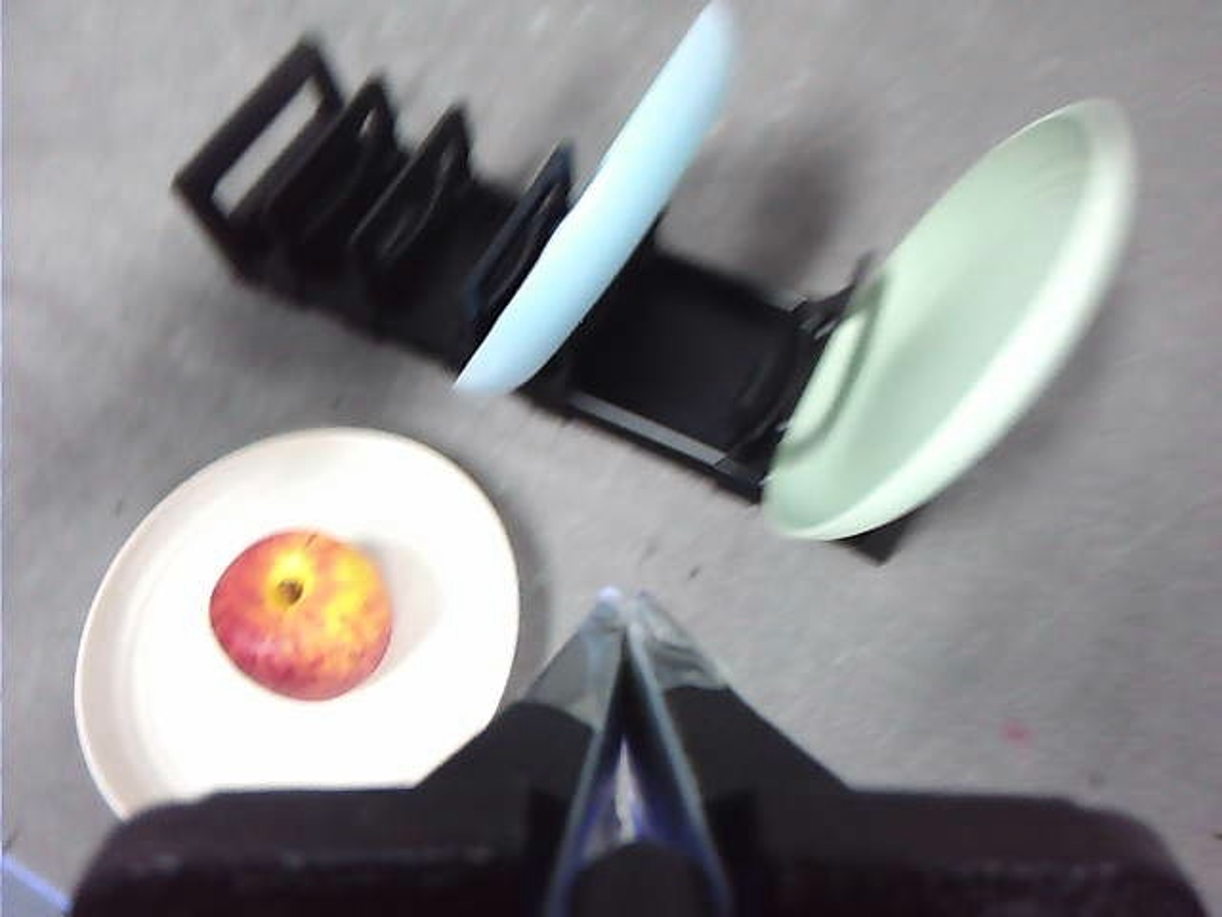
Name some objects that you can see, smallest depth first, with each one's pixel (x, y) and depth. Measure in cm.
- light blue plate: [640, 170], 29.7 cm
- light green plate: [948, 344], 36.0 cm
- white plate: [163, 713], 39.6 cm

